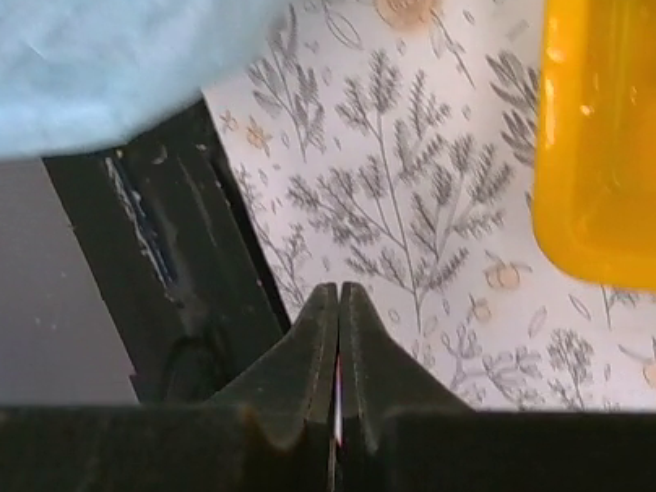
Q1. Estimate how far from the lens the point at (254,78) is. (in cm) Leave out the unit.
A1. 29.2

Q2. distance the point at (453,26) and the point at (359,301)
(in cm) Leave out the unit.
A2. 15.0

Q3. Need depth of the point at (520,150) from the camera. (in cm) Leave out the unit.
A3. 24.1

